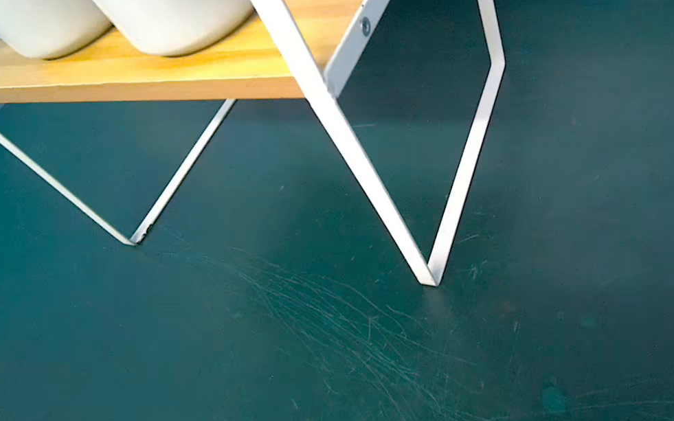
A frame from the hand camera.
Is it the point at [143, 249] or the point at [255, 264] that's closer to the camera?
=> point at [255, 264]
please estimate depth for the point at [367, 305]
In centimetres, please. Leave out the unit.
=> 31
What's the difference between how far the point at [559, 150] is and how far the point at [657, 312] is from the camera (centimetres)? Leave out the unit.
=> 9
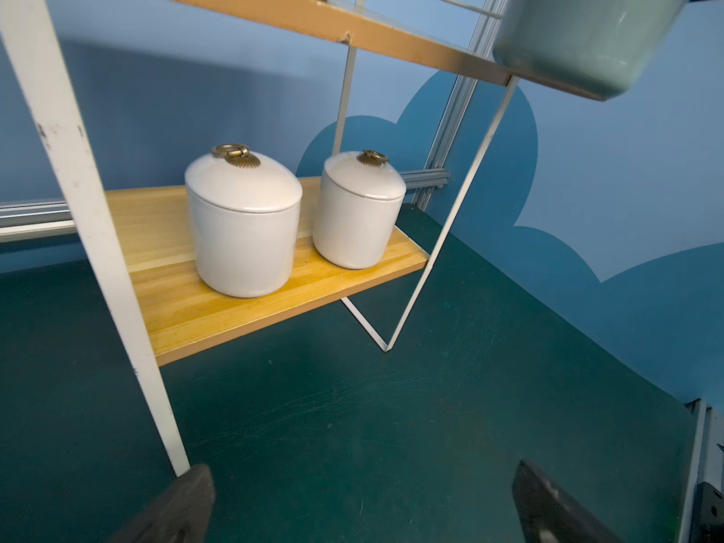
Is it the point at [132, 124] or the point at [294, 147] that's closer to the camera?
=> point at [132, 124]
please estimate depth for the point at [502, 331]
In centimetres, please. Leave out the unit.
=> 55
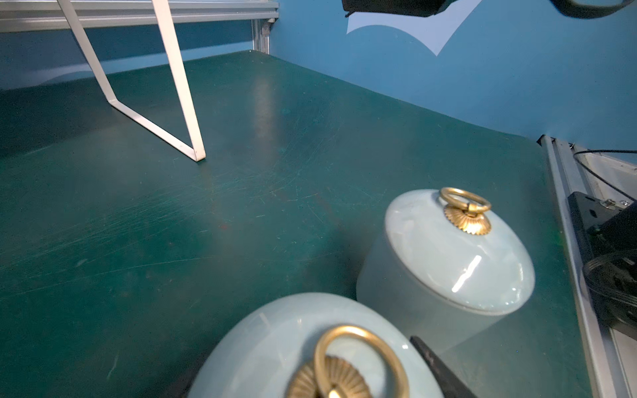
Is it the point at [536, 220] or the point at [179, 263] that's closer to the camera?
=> point at [179, 263]
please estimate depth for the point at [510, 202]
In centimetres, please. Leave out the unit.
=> 28
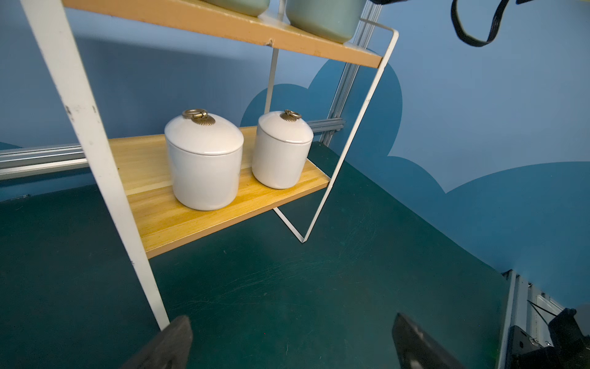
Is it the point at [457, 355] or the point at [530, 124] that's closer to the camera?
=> point at [457, 355]
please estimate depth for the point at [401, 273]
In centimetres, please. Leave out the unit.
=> 47
